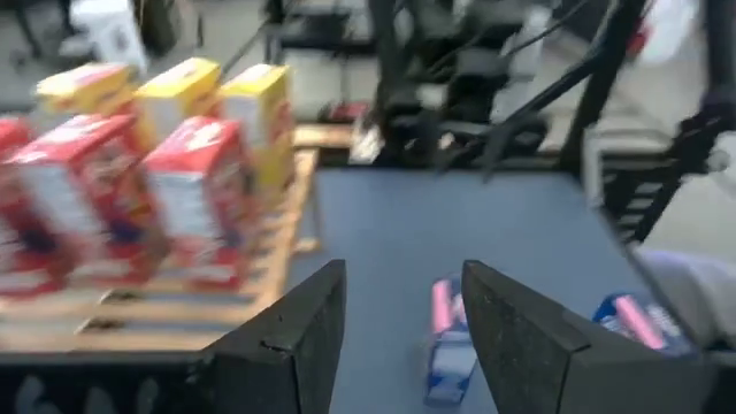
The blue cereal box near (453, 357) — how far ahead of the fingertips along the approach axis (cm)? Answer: 18.0 cm
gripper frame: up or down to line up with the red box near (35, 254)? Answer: down
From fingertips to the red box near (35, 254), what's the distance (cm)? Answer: 31.4 cm
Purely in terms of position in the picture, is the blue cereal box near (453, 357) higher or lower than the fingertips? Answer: lower
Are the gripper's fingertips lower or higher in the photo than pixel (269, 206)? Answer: lower
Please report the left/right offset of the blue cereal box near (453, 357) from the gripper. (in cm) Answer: 6.5 cm right
